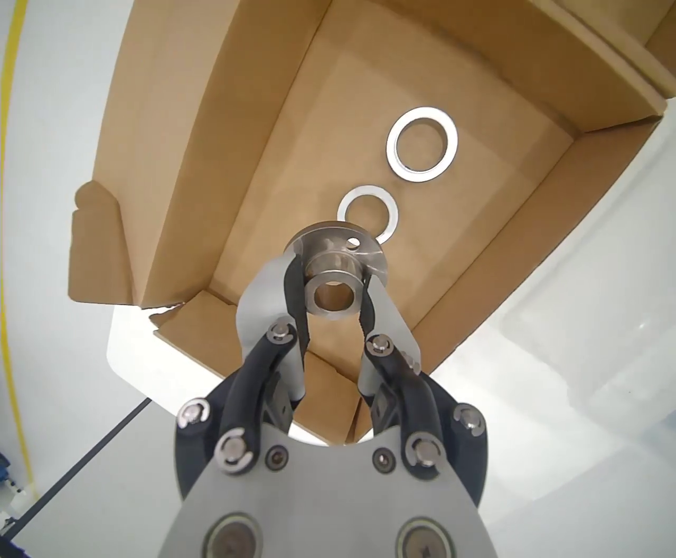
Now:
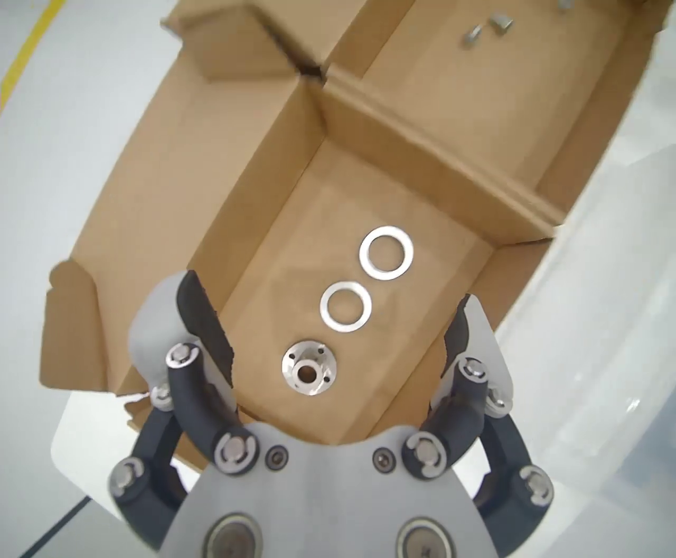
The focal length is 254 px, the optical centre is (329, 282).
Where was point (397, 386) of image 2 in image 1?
[424, 308]
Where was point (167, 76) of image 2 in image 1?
out of view
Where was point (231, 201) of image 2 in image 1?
[216, 80]
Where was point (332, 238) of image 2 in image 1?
[352, 128]
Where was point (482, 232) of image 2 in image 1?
[560, 111]
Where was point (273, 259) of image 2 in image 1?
[282, 161]
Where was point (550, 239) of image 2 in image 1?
[658, 117]
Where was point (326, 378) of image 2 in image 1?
hidden
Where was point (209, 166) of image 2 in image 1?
[192, 40]
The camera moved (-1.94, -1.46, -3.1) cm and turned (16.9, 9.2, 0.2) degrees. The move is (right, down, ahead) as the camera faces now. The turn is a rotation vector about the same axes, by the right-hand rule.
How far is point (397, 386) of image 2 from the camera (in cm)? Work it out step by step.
Match in image 1: (424, 308)
Lens distortion: small
With the camera's turn undone = (424, 308) rotated by (-16.9, -9.2, -0.2) degrees = (385, 385)
Disparity in x = 385 - 397 = -12 px
Pixels from centre = 385 - 329 = 56 px
Depth = (focal length * move right - pixels from centre * move ahead) / disparity = (254 * (-1.94) - 56 * (-3.1)) / (-12) = (-492.76 - (-173.6)) / (-12) = -319.16 / (-12) = 26.6 cm
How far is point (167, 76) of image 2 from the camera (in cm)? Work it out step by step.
Match in image 1: out of view, so can't triangulate
Depth by eye: about 31.9 cm
